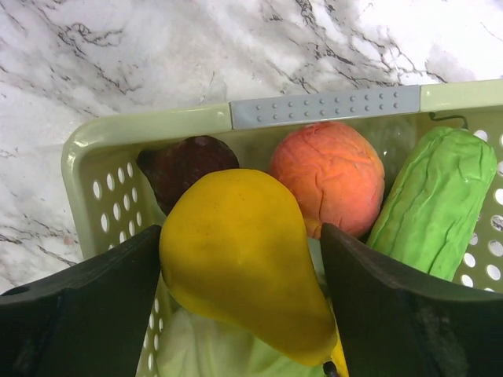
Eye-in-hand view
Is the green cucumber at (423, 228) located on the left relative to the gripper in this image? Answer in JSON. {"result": false}
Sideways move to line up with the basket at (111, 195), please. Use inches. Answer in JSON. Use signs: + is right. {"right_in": -2.4}
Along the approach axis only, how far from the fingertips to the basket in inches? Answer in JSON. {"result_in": 0.4}
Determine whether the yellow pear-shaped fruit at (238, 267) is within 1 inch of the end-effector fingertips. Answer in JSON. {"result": false}
